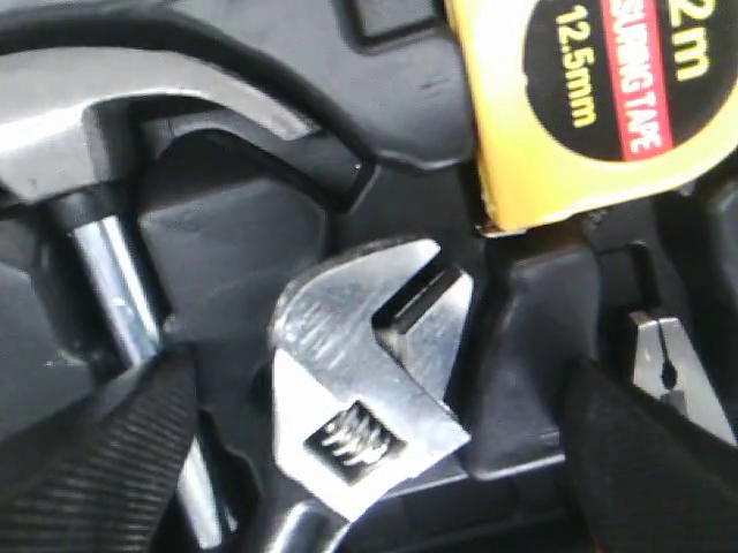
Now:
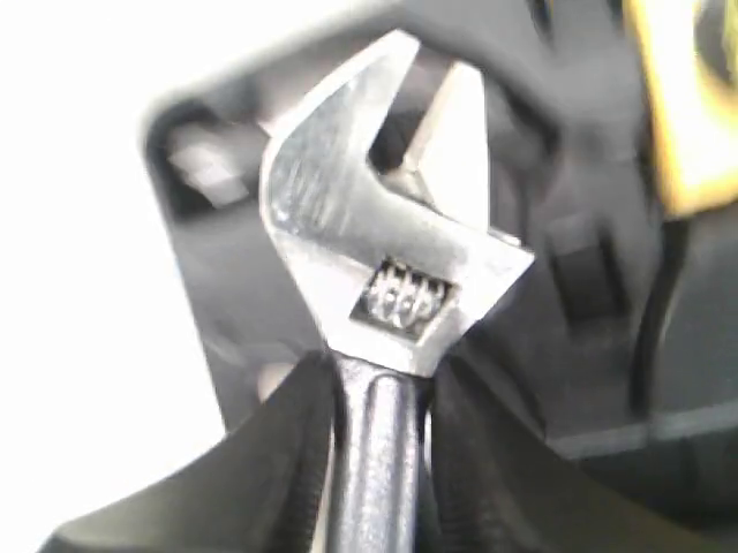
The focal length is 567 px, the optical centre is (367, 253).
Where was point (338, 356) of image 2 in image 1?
moved
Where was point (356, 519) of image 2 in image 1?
out of view
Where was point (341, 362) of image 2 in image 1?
moved
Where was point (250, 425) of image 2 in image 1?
on the gripper
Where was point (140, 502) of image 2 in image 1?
on the gripper
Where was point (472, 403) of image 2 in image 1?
on the gripper
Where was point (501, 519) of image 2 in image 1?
on the gripper
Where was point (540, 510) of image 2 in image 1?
on the gripper
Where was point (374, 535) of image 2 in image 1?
out of view
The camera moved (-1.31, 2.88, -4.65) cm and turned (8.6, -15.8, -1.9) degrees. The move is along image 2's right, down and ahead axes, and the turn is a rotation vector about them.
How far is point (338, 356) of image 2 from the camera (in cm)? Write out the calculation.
Same point in image 1: it moved, so can't triangulate
Estimated depth ≈ 11.2 cm
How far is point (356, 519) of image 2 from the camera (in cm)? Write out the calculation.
Same point in image 1: out of view, so can't triangulate
Estimated depth ≈ 11.1 cm
